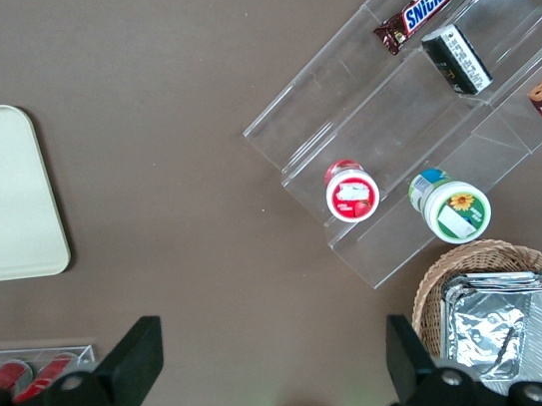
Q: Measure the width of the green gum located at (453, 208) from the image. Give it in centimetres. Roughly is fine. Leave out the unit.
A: 5
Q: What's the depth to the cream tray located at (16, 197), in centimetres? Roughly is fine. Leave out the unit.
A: 58
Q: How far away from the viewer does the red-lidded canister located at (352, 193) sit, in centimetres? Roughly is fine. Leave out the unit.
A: 40
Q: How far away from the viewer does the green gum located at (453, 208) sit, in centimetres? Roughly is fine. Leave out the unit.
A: 34
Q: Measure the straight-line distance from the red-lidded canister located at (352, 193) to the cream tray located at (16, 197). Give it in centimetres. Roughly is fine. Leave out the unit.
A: 52
